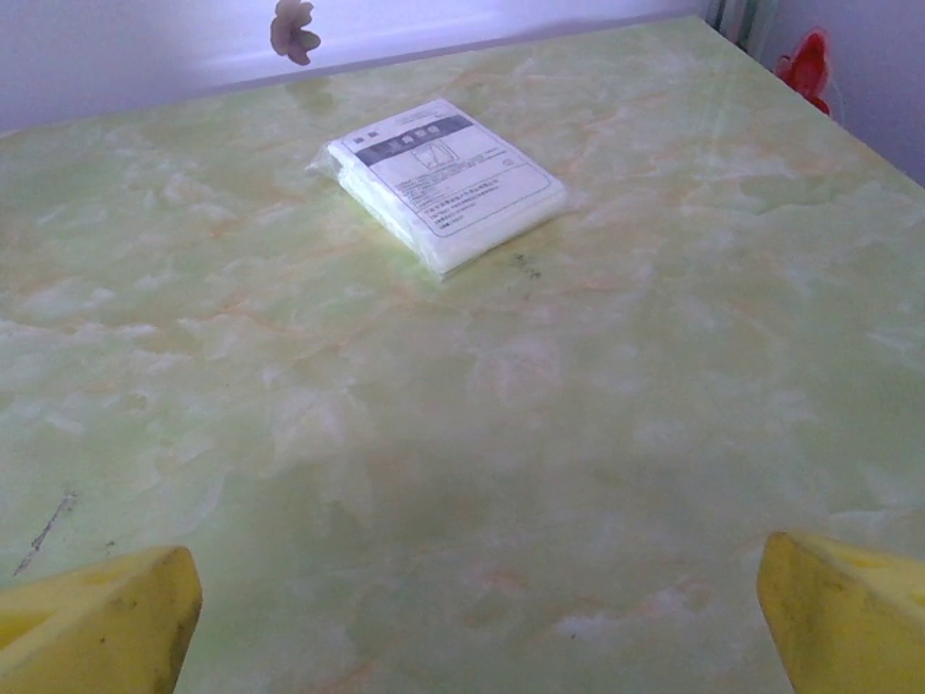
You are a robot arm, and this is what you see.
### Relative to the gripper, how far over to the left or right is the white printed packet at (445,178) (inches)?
0.4 in left

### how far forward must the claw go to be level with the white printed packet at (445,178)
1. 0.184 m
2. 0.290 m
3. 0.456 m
1

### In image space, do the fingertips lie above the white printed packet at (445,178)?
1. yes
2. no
2

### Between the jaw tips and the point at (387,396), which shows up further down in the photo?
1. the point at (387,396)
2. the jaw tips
2

